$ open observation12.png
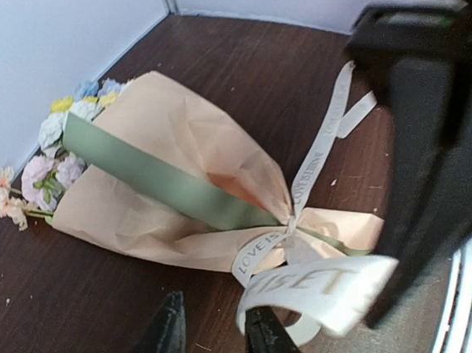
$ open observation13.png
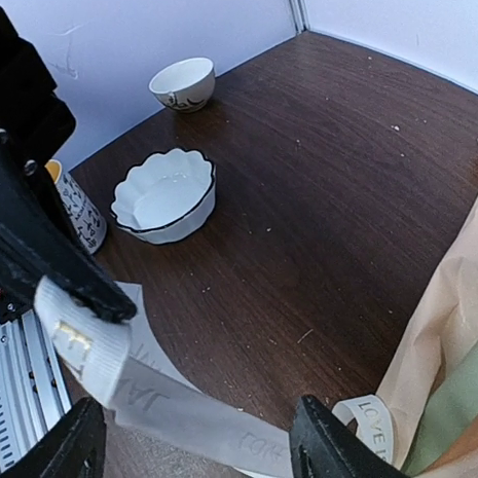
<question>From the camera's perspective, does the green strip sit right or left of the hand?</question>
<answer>right</answer>
